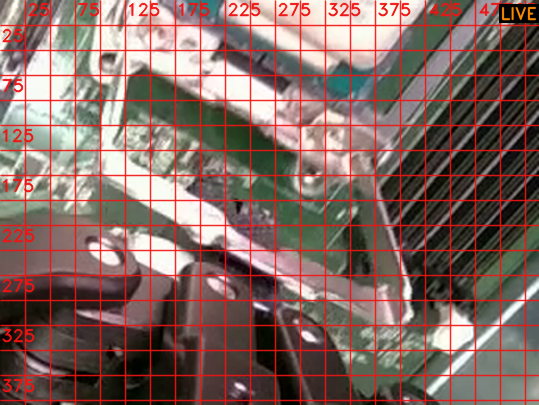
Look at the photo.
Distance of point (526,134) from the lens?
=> roughly 0.198 meters
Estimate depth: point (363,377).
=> roughly 0.230 meters
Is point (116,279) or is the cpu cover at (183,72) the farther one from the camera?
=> the cpu cover at (183,72)
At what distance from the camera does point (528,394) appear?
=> roughly 0.196 meters
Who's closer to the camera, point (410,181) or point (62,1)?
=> point (62,1)
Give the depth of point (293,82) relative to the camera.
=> roughly 0.182 meters
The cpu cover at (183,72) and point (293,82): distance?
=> roughly 0.024 meters
